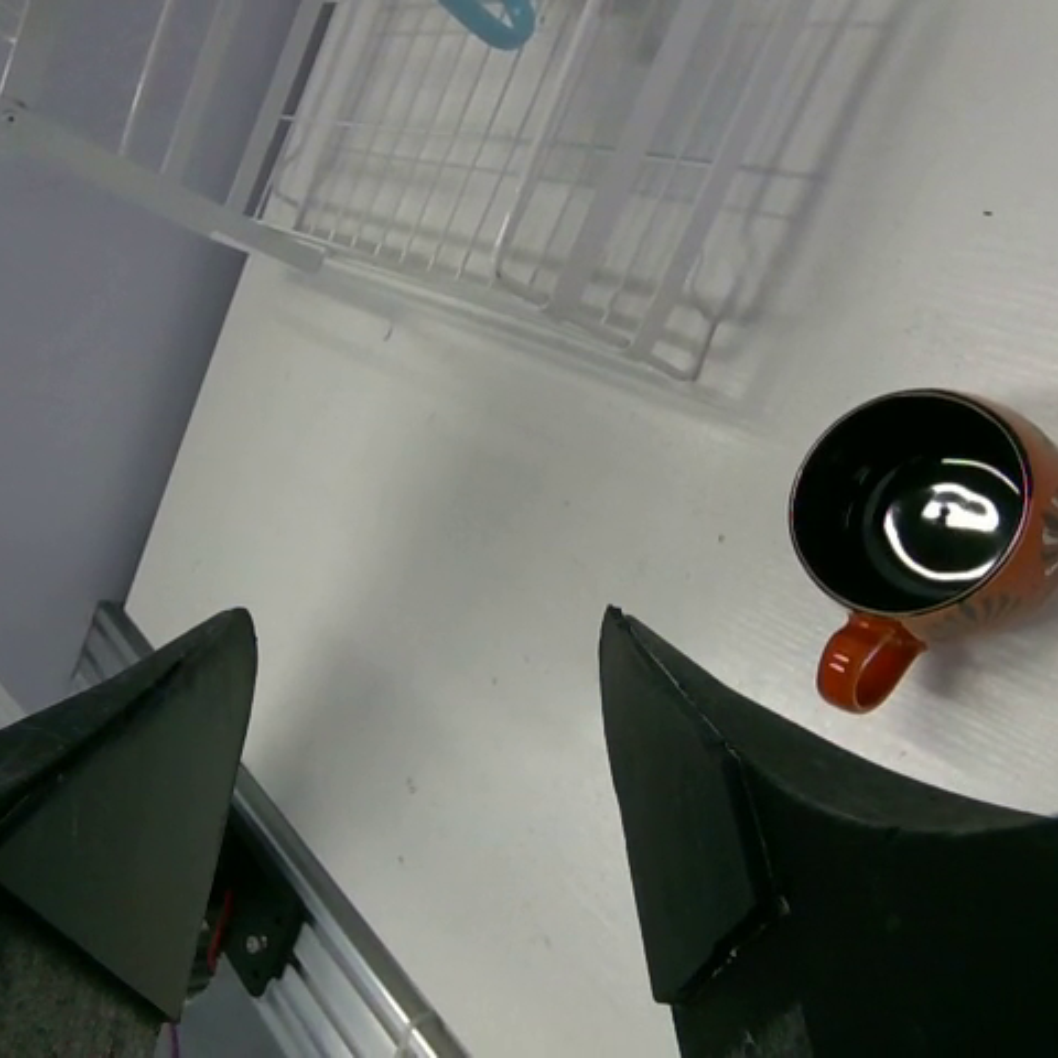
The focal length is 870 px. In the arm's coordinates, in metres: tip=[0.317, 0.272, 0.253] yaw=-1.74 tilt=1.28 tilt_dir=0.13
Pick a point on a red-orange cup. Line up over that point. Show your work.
Red-orange cup: at (933, 501)
Where the gripper would land: (856, 697)
Offset right in the image ≈ 0.023 m
Offset up in the image ≈ 0.067 m
Image right, in the arm's axes = (cos(yaw), sin(yaw)) = (cos(-1.74), sin(-1.74)) = (-0.168, -0.986)
Image up, in the arm's axes = (-sin(yaw), cos(yaw)) = (0.986, -0.168)
Move = offset right × image right + offset up × image up = 0.023 × (-0.168, -0.986) + 0.067 × (0.986, -0.168) = (0.062, -0.034) m
Target = tip + move = (0.317, 0.272) + (0.062, -0.034) = (0.379, 0.238) m
Length of the move = √(0.062² + (-0.034)²) = 0.071 m
Lined up before moving (within 0.02 m)? 0.071 ≥ 0.02, so no
